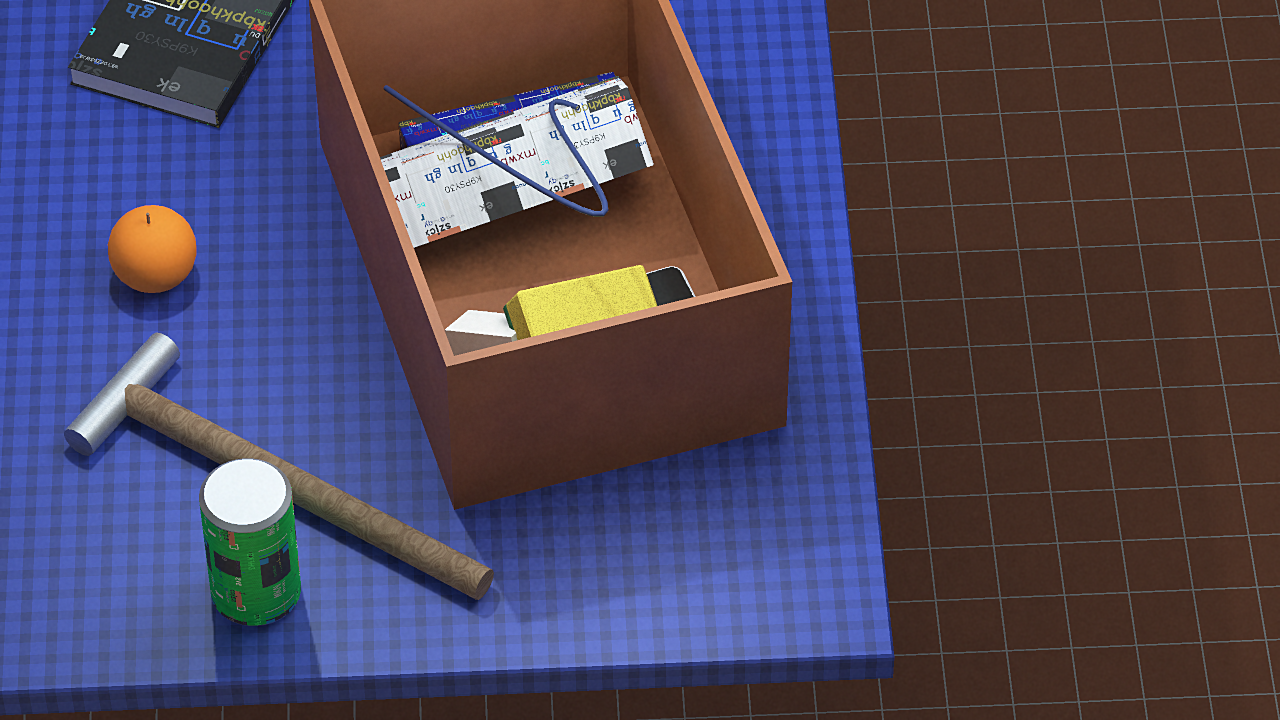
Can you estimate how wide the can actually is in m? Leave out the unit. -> 0.06
